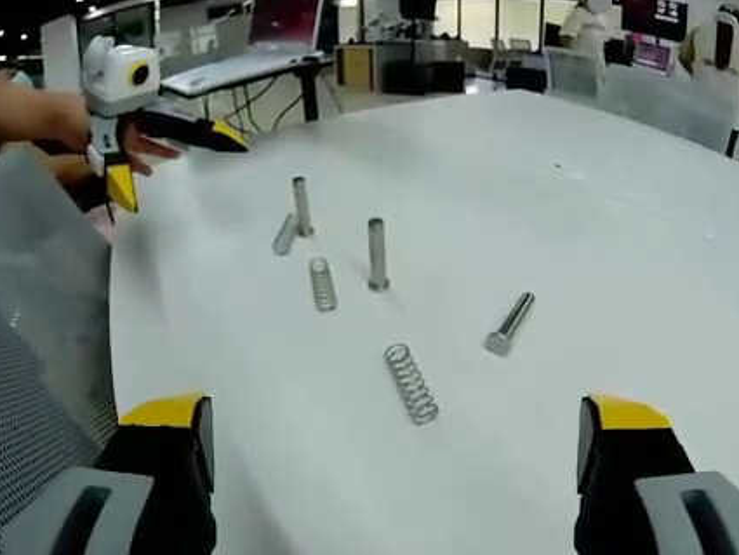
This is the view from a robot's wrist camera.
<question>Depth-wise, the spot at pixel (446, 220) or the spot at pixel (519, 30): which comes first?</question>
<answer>the spot at pixel (446, 220)</answer>
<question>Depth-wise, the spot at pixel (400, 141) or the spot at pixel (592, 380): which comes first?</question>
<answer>the spot at pixel (592, 380)</answer>
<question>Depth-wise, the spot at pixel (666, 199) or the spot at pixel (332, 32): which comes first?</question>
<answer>the spot at pixel (666, 199)</answer>
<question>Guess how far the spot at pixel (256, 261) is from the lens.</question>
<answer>It's 33.0 centimetres away.</answer>
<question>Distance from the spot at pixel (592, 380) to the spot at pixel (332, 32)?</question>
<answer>It comes to 635.1 centimetres.</answer>
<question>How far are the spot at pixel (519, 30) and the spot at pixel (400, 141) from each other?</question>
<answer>About 588.7 centimetres.</answer>
